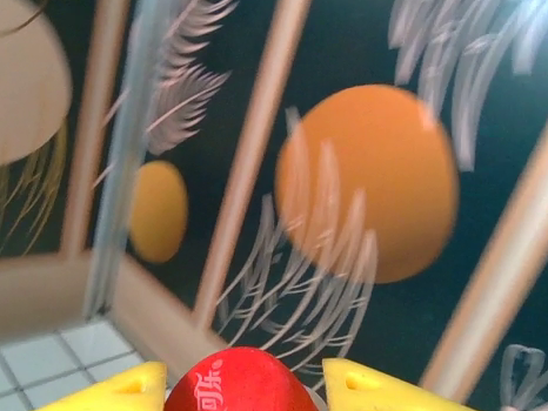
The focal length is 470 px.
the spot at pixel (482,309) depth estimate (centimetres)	47.1
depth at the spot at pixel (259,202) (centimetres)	64.7
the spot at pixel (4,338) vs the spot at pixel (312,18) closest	spot at pixel (312,18)
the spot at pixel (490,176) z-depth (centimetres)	46.2
